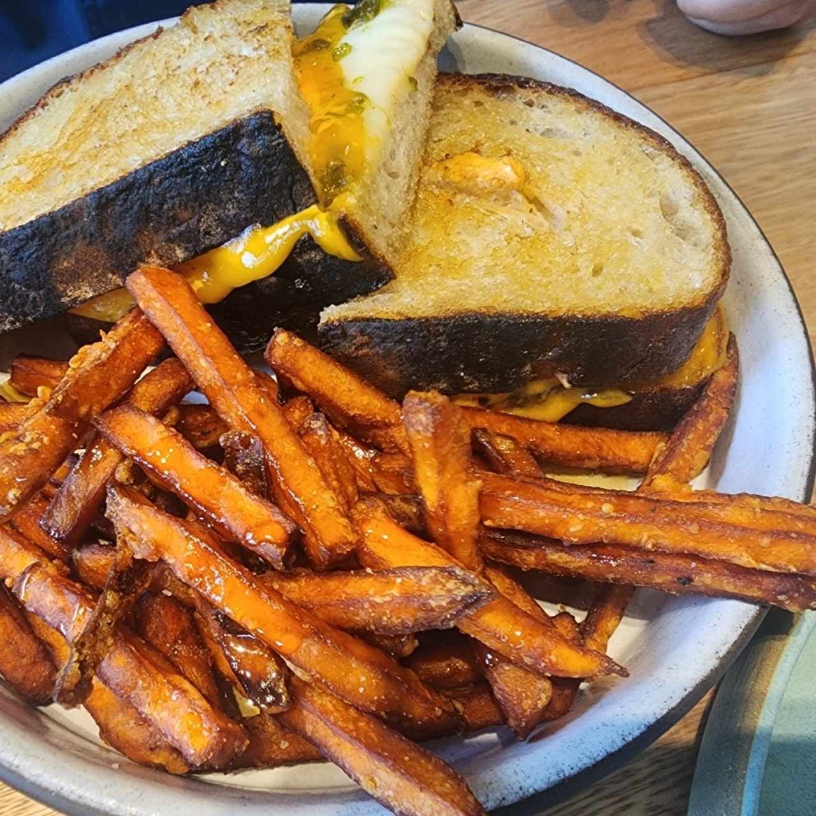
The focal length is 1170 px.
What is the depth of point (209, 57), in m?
0.35
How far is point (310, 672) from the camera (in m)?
0.26
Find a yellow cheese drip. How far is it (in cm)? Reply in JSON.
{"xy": [238, 260], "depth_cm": 31.4}
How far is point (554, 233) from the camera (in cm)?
33.9
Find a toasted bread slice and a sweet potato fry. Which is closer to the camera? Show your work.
Toasted bread slice: at (538, 250), depth ≈ 33.5 cm
Sweet potato fry: at (282, 619), depth ≈ 25.7 cm
Comparison: 25.7 < 33.5
Closer: sweet potato fry
